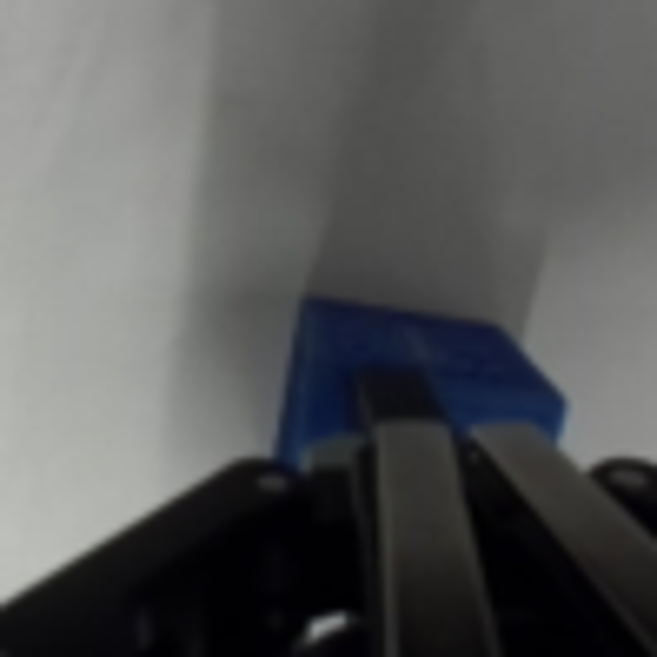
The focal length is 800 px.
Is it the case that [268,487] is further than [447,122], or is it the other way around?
[447,122]

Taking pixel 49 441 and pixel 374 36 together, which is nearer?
pixel 374 36

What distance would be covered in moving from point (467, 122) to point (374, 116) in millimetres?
23

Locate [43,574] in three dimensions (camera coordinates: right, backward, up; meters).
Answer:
(-0.083, -0.227, -0.071)

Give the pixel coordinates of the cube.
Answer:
(421, 368)

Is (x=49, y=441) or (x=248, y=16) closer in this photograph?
(x=248, y=16)

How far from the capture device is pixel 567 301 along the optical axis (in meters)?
0.217

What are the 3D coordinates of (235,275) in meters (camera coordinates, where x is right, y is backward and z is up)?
(-0.025, -0.209, 0.014)

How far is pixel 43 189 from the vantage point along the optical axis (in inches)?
7.84

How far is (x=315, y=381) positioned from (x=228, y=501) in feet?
0.218

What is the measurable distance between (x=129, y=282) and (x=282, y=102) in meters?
0.061

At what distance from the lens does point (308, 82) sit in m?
0.198

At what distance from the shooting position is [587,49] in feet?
0.660

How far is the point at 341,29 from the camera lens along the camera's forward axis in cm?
19.5

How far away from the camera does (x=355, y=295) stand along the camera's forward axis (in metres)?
0.212

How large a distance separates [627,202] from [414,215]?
53 mm

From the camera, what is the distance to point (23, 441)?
216mm

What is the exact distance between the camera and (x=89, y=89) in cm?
19.4
